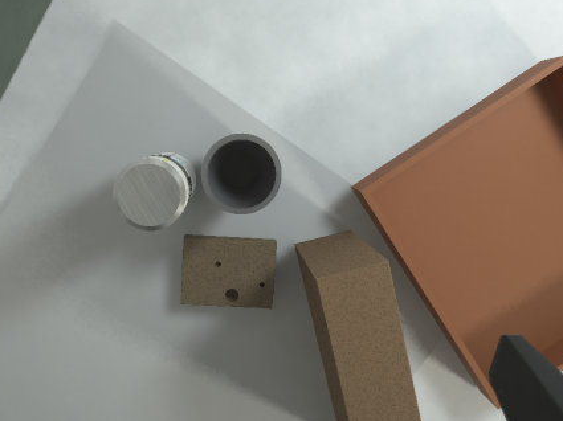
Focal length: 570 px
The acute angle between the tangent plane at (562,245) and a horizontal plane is 0°.
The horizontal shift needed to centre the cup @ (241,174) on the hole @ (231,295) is 12cm.
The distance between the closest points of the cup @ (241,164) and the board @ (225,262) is 4cm.
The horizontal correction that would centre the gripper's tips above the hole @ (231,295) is 11cm.
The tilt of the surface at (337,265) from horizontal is 90°.
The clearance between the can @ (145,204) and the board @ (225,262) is 3cm.
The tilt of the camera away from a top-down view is 9°.
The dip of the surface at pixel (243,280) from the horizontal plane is 0°.
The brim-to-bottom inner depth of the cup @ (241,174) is 9cm.
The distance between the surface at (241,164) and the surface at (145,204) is 15cm.
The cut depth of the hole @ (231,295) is 1cm.
